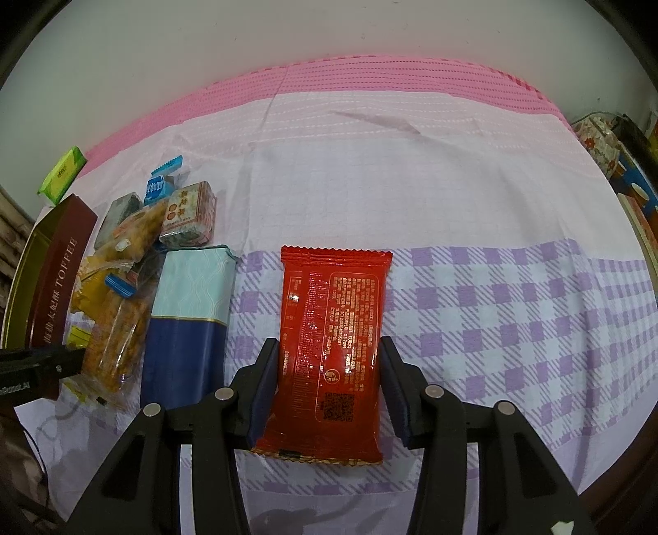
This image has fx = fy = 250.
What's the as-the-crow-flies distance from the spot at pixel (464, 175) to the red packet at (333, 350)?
about 16.6 cm

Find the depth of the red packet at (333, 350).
about 10.4 cm

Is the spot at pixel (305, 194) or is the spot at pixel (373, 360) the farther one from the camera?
the spot at pixel (305, 194)

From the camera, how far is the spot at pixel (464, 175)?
about 16.7 cm

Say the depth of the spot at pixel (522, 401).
about 9.8 cm

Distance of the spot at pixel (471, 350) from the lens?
about 11.5 cm

